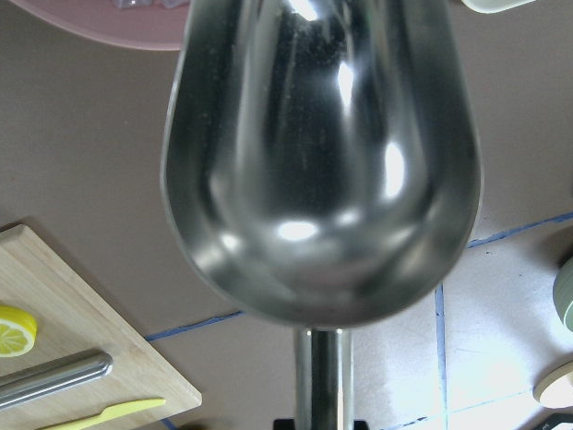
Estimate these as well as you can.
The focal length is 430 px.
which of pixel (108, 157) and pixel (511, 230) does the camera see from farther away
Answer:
pixel (511, 230)
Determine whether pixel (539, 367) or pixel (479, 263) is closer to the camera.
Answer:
pixel (479, 263)
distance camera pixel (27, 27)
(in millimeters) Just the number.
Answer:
269
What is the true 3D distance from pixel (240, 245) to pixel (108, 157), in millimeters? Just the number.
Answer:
256
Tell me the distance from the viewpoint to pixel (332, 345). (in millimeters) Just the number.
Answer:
119
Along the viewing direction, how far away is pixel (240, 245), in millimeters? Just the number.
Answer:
118
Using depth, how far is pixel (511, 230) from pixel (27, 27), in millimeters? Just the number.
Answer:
470
